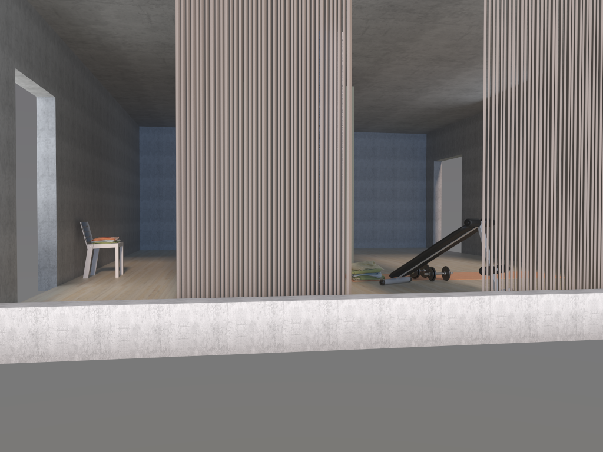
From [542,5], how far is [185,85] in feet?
8.14

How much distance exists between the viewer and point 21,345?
115 inches

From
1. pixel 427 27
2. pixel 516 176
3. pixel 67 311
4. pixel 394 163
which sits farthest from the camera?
pixel 394 163

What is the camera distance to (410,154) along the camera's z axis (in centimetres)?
1265

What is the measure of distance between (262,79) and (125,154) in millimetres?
7342

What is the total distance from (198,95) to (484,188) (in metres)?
1.98

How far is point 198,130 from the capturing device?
10.6 ft

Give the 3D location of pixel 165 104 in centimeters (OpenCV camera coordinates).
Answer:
(-244, -218, 936)

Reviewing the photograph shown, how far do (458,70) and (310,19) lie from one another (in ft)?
14.5

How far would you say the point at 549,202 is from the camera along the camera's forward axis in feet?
12.0

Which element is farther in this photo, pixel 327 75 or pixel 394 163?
pixel 394 163

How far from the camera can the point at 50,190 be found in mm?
5668

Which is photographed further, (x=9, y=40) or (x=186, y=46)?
(x=9, y=40)

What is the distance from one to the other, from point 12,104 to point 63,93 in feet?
5.22

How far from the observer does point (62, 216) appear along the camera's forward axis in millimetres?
5914

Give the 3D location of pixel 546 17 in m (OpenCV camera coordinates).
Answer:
(1.68, -1.44, 3.60)

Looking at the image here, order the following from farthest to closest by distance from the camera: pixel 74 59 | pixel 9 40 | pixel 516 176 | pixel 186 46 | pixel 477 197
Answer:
pixel 477 197 > pixel 74 59 > pixel 9 40 > pixel 516 176 > pixel 186 46

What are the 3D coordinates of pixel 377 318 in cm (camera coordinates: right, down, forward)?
(47, 57, 323)

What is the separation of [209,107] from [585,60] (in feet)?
8.64

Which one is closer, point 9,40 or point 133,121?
point 9,40

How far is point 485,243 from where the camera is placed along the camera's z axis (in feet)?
16.6

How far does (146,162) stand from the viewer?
11.7m

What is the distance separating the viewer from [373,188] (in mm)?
12522
